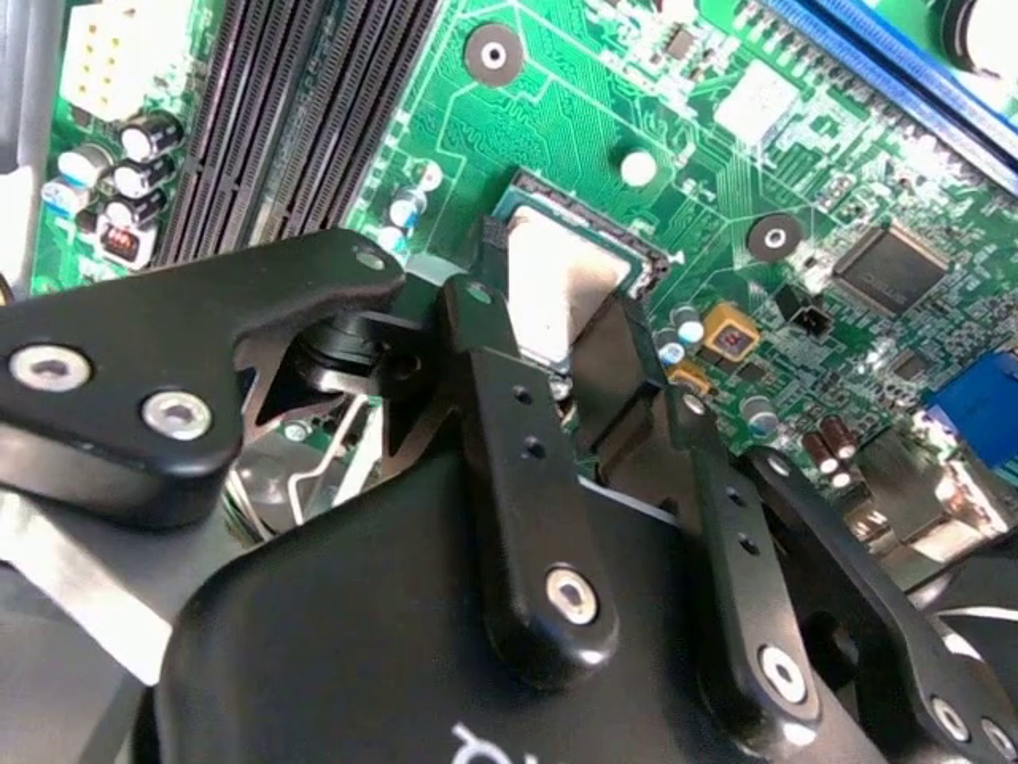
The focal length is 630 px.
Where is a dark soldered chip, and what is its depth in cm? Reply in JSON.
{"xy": [888, 269], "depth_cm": 14.8}
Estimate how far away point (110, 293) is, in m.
0.075
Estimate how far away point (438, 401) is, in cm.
10.1
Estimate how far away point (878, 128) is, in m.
0.130
